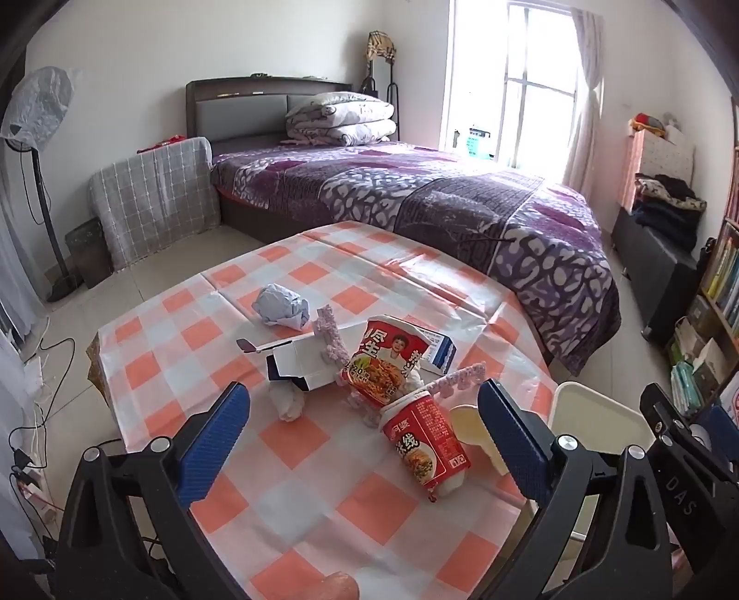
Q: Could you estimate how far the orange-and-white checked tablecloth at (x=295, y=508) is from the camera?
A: 0.208 m
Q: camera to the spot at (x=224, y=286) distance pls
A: 0.478 m
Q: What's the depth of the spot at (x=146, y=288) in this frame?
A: 0.923 m
